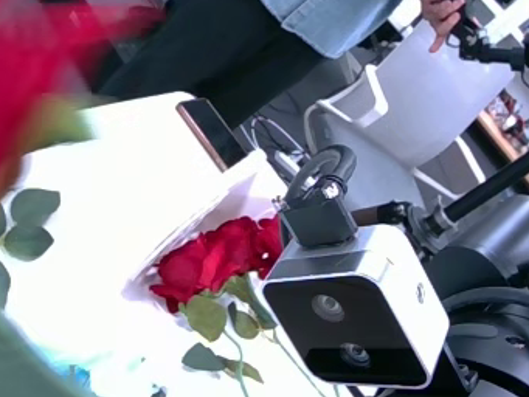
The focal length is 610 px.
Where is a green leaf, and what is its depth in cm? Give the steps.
Pixel: (17, 242)
Endpoints: (29, 227), (29, 259)
Size in pixels = 259 − 227 = 32 px
Real size ≈ 3.2 cm
Distance from the camera = focal length × real size ÷ size in pixels = 610 × 3.2 ÷ 32 = 61.0 cm
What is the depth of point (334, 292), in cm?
17.1
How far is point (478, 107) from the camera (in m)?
2.014
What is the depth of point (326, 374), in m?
0.190
